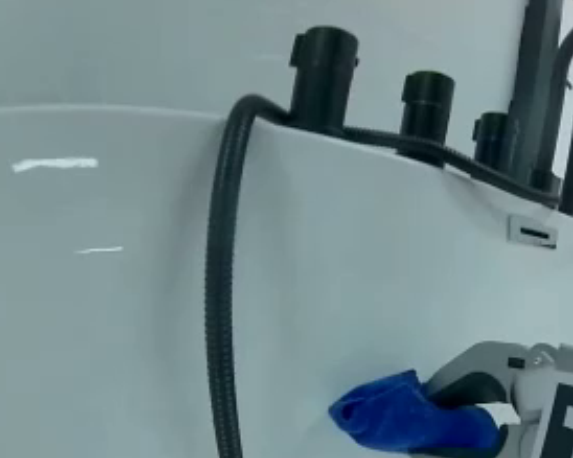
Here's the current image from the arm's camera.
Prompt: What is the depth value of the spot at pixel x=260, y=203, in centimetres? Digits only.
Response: 19.9

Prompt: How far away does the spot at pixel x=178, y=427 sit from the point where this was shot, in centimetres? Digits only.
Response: 17.0

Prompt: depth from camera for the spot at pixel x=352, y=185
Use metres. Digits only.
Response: 0.219

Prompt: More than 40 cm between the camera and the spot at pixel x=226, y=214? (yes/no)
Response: No

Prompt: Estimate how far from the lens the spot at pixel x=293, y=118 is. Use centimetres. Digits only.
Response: 23.2

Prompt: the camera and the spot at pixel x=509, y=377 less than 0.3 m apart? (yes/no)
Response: Yes

